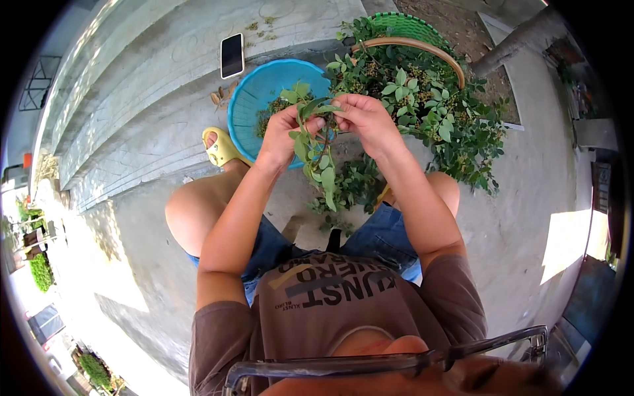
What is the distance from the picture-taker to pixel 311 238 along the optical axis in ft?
2.997

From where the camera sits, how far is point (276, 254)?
47.3 centimetres

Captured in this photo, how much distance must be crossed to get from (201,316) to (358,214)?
0.742 metres

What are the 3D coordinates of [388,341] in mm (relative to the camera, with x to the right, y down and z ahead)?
(93, 165, 197)

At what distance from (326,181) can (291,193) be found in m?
0.579

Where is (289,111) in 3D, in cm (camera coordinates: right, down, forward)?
(-3.5, -14.2, 28.1)

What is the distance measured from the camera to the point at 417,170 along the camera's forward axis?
273mm

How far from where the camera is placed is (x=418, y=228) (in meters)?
0.311

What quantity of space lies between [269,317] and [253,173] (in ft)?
0.670

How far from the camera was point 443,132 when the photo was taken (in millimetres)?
414

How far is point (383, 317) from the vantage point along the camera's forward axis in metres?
0.230

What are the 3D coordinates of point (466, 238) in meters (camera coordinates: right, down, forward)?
(0.815, 0.170, 0.848)

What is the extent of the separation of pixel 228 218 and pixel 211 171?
707 millimetres

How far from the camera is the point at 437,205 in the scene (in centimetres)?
29.1

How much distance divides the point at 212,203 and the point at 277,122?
0.662 ft

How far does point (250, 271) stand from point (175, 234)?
18.1 centimetres

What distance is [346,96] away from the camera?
0.889 ft

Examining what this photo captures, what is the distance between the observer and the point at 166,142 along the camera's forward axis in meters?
0.718
